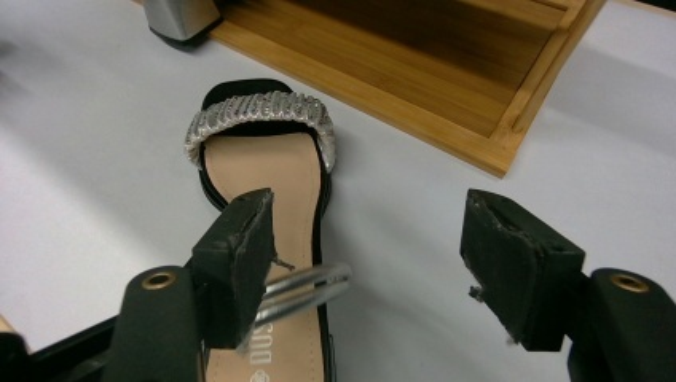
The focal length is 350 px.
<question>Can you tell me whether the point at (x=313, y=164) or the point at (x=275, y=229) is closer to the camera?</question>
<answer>The point at (x=275, y=229)</answer>
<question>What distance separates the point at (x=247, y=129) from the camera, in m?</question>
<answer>About 0.247 meters</answer>
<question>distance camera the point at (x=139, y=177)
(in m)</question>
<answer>About 0.247 meters</answer>
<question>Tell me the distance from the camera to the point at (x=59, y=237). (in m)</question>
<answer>About 0.225 meters</answer>
